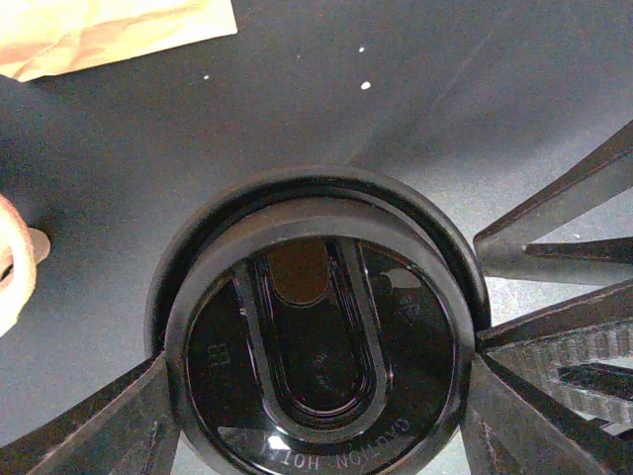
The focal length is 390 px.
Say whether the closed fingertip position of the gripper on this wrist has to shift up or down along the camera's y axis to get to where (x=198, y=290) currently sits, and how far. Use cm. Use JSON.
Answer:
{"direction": "up", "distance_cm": 2.3}

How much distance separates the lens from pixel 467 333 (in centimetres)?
8.5

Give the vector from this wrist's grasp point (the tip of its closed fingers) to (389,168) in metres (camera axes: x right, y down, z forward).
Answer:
(0.036, -0.070, 0.102)

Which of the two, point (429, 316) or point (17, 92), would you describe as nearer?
point (429, 316)

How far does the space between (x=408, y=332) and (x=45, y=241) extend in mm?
198

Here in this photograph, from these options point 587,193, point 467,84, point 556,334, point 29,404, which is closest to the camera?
point 556,334

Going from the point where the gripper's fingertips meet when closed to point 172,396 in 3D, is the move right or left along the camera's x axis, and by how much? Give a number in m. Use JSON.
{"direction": "left", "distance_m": 0.033}

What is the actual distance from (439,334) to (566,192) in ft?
0.19

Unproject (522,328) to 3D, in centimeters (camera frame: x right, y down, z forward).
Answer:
(4.6, 2.0, 8.6)

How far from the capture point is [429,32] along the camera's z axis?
0.19m

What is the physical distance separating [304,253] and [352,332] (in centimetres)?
2.2

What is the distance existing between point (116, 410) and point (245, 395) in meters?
0.03

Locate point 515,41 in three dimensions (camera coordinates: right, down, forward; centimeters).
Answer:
(9.8, -9.9, 19.0)

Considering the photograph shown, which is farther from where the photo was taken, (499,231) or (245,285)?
(499,231)

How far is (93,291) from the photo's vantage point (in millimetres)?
207

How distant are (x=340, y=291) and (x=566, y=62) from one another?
18.7 centimetres

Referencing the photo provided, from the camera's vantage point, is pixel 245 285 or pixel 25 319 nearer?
pixel 245 285

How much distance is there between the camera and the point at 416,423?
3.49 inches

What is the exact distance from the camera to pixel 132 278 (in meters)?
0.21

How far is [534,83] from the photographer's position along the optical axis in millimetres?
192

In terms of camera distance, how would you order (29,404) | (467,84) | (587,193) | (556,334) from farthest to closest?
(29,404), (467,84), (587,193), (556,334)

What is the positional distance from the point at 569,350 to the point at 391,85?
0.498 feet

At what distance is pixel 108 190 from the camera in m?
0.20

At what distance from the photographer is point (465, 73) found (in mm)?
192

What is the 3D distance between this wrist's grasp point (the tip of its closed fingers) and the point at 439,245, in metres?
0.04

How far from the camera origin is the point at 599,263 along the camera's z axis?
0.12 m

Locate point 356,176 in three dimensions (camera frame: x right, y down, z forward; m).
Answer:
(0.009, -0.015, 0.092)
